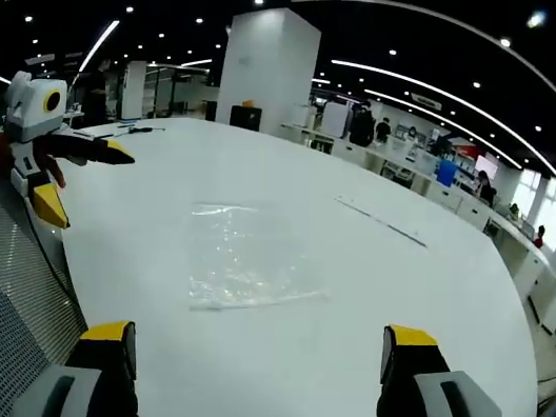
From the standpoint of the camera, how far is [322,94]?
5.044m

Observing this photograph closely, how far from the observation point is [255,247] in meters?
0.335

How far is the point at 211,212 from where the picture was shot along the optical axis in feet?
1.309

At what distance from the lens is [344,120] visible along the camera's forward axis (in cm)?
231.3

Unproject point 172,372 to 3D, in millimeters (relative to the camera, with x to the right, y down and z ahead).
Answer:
(-89, 143, 140)

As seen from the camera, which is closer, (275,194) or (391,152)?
(275,194)

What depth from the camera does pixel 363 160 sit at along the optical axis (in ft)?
7.616

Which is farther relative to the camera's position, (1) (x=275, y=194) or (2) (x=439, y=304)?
(1) (x=275, y=194)

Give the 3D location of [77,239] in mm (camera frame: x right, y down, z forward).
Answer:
(-300, 44, 234)

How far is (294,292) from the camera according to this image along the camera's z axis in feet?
0.890

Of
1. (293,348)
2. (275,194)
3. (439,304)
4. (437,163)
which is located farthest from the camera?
(437,163)

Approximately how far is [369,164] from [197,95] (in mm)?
4231

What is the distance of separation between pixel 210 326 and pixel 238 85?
3.100 m

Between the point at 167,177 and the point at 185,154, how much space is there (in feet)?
0.745

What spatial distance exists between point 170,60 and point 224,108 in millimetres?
3662

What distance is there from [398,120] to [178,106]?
5.458 metres

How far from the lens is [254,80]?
2.567m

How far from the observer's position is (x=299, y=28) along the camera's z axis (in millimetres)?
2303

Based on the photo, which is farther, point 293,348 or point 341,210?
point 341,210

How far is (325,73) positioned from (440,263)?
18.900 ft

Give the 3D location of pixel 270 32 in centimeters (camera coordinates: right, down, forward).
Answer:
(-3.4, -228.8, 223.4)

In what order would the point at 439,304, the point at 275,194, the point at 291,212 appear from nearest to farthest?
the point at 439,304 → the point at 291,212 → the point at 275,194

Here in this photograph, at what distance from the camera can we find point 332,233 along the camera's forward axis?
430 mm
